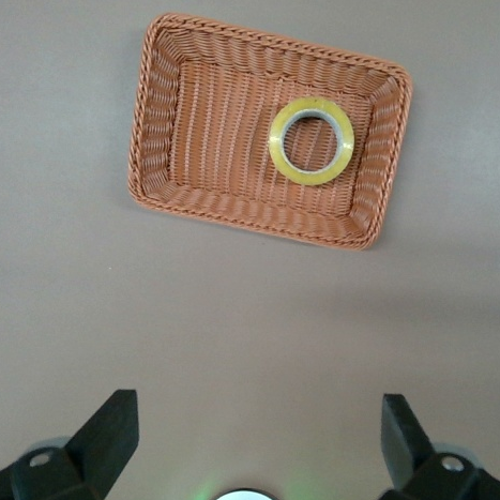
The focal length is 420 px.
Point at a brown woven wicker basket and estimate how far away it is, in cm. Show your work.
Position in the image: (215, 82)
Edges: (137, 104), (396, 161)
Apparent size = sqrt((396 - 137)^2 + (161 - 104)^2) = 265 px
Physical size: about 34.0 cm
Distance from the camera = focal length * physical size / apparent size = 420 * 34.0 / 265 = 53.9 cm
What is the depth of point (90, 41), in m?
0.565
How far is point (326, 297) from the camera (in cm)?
63.7
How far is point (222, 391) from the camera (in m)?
0.667
